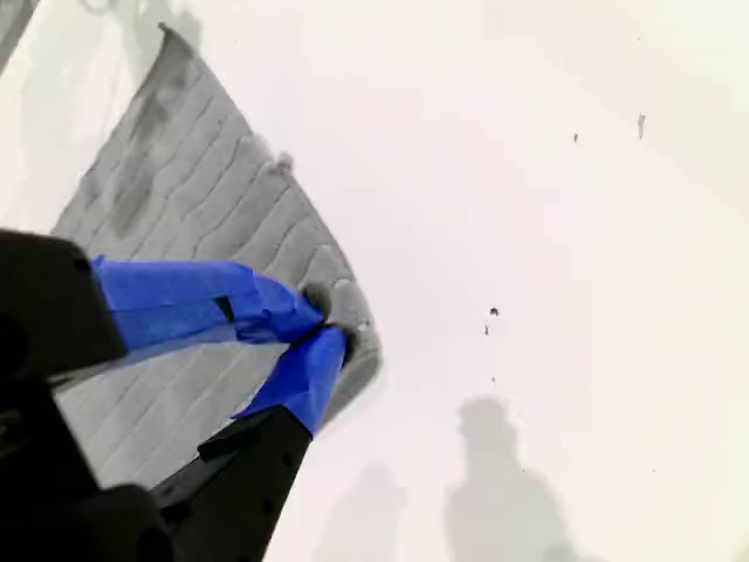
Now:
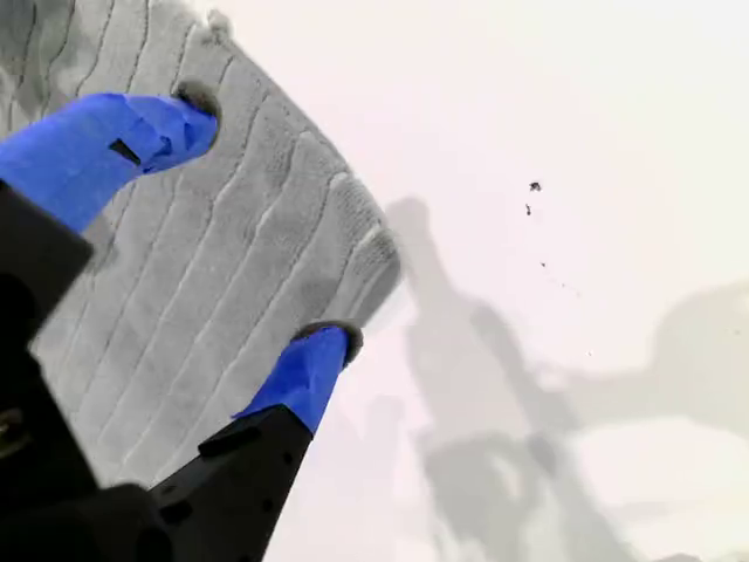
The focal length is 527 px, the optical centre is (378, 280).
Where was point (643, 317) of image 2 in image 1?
[572, 445]
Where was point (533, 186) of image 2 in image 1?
[492, 311]
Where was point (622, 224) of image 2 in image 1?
[561, 355]
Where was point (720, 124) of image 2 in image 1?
[646, 282]
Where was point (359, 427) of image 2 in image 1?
[308, 519]
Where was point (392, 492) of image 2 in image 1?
out of view
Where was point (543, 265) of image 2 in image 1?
[493, 379]
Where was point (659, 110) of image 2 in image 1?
[598, 264]
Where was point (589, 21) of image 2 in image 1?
[549, 188]
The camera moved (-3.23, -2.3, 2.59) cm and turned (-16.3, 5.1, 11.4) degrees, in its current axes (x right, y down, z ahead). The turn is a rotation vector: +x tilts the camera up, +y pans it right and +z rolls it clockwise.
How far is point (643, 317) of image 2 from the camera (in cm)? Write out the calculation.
Same point in image 1: (572, 445)
Lens distortion: small
With the camera's turn undone = (572, 445) rotated by (16.3, -5.1, -11.4) degrees = (527, 255)
Disparity in x = 527 − 643 = -116 px
Pixels from centre = 527 − 378 = 149 px
Depth = (focal length × move right − pixels from centre × move ahead) ÷ disparity = (527 × (-3.23) − 149 × 2.59) ÷ (-116) = (-1702.21 − 385.91) ÷ (-116) = -2088.12 ÷ (-116) = 18.0 cm
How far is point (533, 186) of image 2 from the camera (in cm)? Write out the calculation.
Same point in image 1: (492, 311)
Lens distortion: small
With the camera's turn undone = (492, 311) rotated by (16.3, -5.1, -11.4) degrees = (435, 141)
Disparity in x = 435 − 533 = -98 px
Pixels from centre = 435 − 378 = 57 px
Depth = (focal length × move right − pixels from centre × move ahead) ÷ disparity = (527 × (-3.23) − 57 × 2.59) ÷ (-98) = (-1702.21 − 147.63) ÷ (-98) = -1849.84 ÷ (-98) = 18.9 cm
